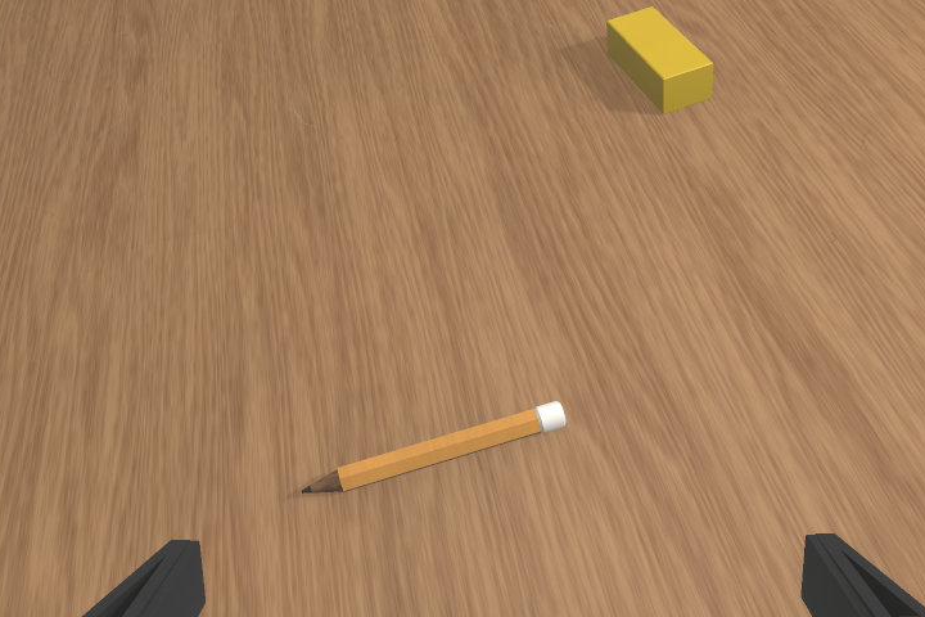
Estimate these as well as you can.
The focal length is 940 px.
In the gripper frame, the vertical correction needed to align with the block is 3 inches up.
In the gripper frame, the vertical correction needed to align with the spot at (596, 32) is 4 inches up.
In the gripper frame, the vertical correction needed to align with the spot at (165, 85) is 3 inches up.
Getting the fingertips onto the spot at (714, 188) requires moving 4 inches right, 1 inch up and 10 inches forward.
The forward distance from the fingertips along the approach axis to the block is 12 inches.
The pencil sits 12 inches from the camera.
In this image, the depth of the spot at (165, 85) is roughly 20 inches.
